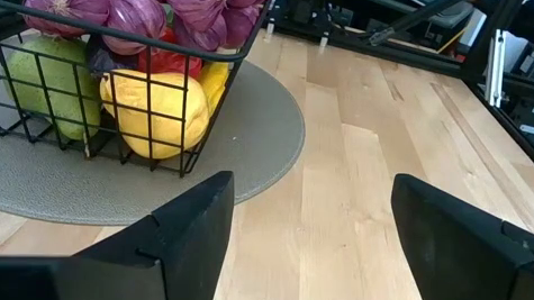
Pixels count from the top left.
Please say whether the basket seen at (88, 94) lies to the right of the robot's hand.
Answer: no
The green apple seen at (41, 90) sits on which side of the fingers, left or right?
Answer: left
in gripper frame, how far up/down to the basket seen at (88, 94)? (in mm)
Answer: 21 millimetres down
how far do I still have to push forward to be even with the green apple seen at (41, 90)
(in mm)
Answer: around 183 millimetres
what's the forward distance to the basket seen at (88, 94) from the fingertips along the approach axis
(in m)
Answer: around 0.186 metres
